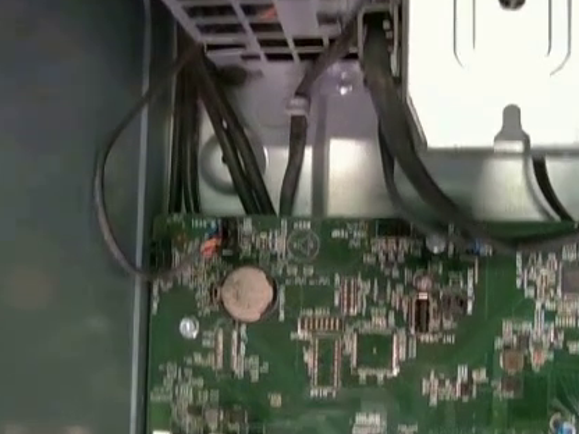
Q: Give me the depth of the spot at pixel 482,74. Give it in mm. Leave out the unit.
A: 128
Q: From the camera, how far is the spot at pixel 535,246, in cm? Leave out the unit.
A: 18.9
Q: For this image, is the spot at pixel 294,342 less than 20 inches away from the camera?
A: yep
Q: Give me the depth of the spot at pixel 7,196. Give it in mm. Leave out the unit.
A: 142
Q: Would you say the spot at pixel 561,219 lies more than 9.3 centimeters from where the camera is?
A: yep
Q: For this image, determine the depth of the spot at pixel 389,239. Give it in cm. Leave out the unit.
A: 20.8
